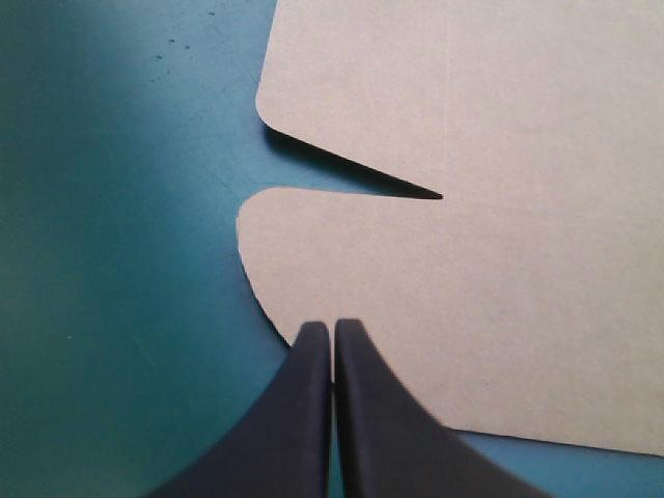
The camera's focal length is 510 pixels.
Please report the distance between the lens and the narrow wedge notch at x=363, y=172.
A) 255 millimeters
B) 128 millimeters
A
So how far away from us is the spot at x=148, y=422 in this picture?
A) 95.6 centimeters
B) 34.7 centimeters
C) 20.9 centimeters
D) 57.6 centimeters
C
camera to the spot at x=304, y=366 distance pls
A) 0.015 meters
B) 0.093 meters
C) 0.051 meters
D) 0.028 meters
B
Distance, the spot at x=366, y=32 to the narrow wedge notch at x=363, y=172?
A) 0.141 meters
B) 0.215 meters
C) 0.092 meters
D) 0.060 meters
C
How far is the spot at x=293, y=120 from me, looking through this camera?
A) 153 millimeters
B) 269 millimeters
B
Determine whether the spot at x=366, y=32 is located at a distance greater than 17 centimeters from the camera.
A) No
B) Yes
B
